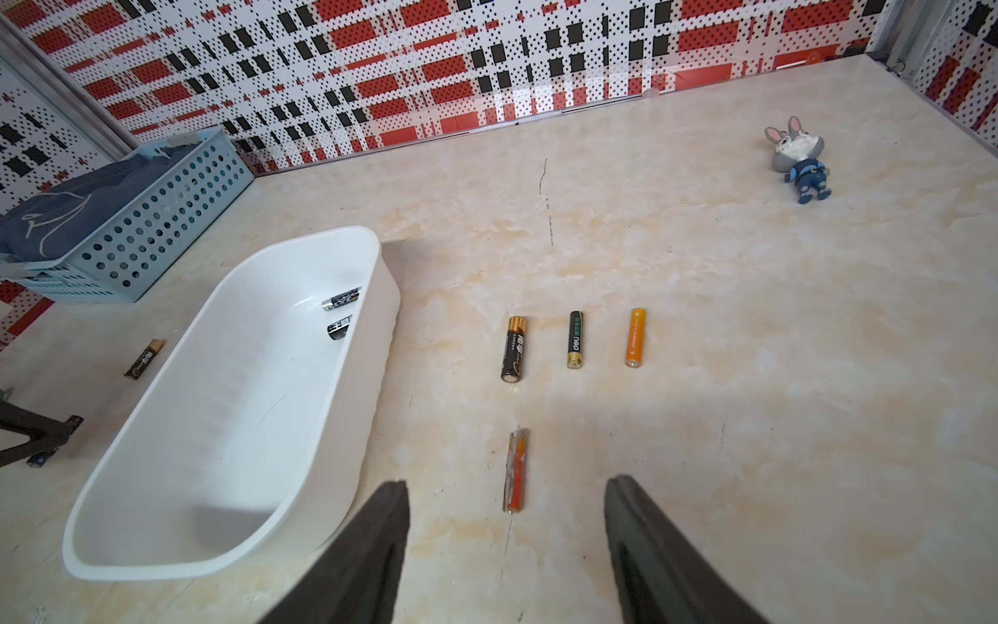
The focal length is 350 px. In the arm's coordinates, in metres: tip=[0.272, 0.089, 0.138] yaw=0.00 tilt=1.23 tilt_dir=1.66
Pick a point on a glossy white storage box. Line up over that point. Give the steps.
Glossy white storage box: at (226, 475)
Where the gripper would land: (563, 582)
Gap right in the picture ≈ -0.257 m
Gap up in the picture ≈ 0.069 m
Picture right, in the arm's axes = (cos(yaw), sin(yaw)) = (cos(0.00), sin(0.00)) = (1.000, 0.000)
Picture up, in the arm's axes = (-sin(yaw), cos(yaw)) = (0.000, 1.000)
Move = gap right × picture right + gap up × picture up = -0.257 × (1.000, 0.000) + 0.069 × (0.000, 1.000) = (-0.257, 0.069) m
New position = tip + move = (0.272, 0.089) + (-0.257, 0.069) = (0.015, 0.158) m
Distance to move = √((-0.257)² + 0.069²) = 0.266 m
Lined up before moving (within 0.02 m)? 0.266 ≥ 0.02, so no
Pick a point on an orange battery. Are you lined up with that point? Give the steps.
Orange battery: at (635, 339)
Where the gripper would land: (563, 582)
Gap right in the picture ≈ 0.069 m
Gap up in the picture ≈ 0.130 m
Picture right, in the arm's axes = (cos(yaw), sin(yaw)) = (cos(0.00), sin(0.00)) = (1.000, 0.000)
Picture up, in the arm's axes = (-sin(yaw), cos(yaw)) = (0.000, 1.000)
Move = gap right × picture right + gap up × picture up = 0.069 × (1.000, 0.000) + 0.130 × (0.000, 1.000) = (0.069, 0.130) m
New position = tip + move = (0.272, 0.089) + (0.069, 0.130) = (0.341, 0.219) m
Distance to move = √(0.069² + 0.130²) = 0.147 m
Lined up (within 0.02 m)? 0.147 ≥ 0.02, so no
